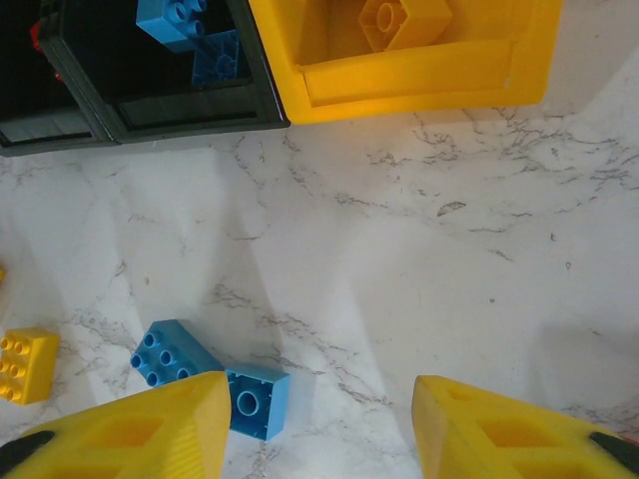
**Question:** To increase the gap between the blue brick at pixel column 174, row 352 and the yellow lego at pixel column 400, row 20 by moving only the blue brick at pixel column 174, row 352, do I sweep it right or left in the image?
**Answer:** left

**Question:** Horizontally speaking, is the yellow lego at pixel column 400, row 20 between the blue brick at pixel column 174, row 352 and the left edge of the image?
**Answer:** no

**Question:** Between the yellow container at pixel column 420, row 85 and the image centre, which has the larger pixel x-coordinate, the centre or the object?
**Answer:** the object

